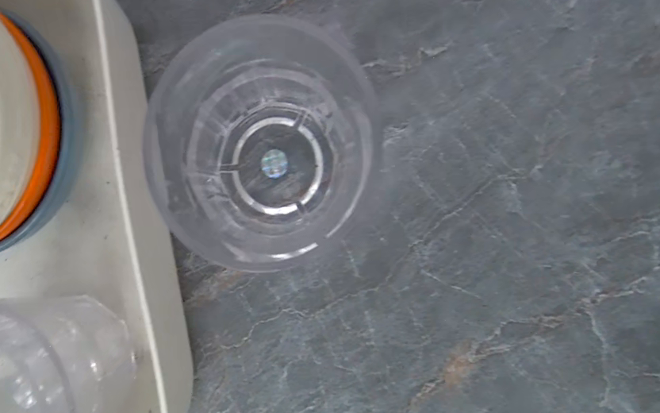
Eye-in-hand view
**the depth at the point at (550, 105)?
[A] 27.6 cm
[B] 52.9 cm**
A

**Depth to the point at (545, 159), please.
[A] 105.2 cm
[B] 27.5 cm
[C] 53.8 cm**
B

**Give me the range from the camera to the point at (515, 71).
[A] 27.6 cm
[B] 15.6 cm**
A

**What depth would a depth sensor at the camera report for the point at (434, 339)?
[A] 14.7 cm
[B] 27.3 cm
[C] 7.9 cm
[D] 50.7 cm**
B

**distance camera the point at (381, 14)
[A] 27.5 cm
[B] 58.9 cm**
A

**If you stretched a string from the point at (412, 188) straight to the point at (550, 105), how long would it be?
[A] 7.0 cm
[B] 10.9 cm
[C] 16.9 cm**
A

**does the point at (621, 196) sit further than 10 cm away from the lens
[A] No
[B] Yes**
B

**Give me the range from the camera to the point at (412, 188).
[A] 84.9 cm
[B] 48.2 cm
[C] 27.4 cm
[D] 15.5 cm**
C

